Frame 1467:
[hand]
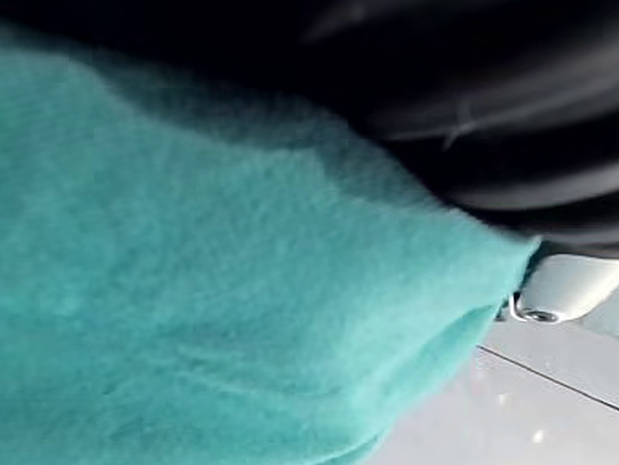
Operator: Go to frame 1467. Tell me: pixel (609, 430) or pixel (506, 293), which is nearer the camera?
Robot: Closer: pixel (506, 293)
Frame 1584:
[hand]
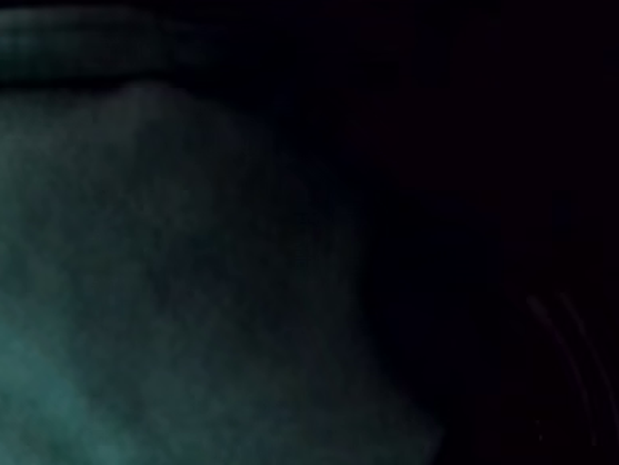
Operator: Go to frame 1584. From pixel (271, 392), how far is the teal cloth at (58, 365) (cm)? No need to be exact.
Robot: About 3 centimeters apart.
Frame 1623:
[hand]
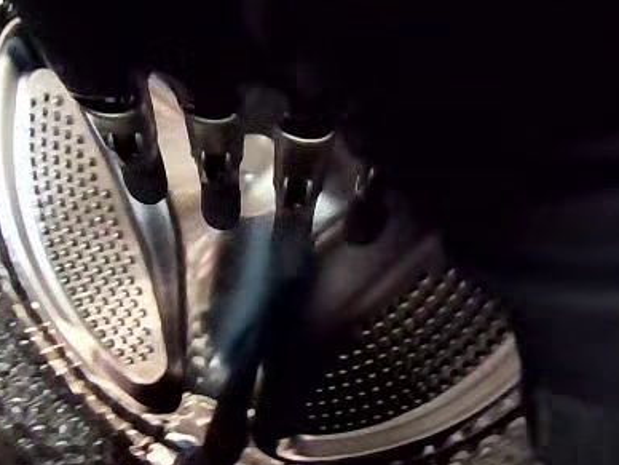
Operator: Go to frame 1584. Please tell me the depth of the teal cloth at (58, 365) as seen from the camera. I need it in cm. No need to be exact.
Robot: Close to 7 centimeters.
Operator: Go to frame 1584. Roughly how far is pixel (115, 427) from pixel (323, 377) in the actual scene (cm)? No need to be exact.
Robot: Roughly 3 centimeters.
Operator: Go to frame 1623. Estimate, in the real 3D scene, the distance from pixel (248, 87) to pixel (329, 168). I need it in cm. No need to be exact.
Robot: I'd say 5 centimeters.
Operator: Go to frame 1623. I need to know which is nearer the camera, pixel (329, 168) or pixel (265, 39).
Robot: Pixel (265, 39) is nearer.
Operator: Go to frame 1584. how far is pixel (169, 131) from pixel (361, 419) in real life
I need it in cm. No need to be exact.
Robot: About 5 centimeters apart.
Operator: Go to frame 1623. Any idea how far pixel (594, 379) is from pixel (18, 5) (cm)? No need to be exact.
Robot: Around 10 centimeters, point to point.
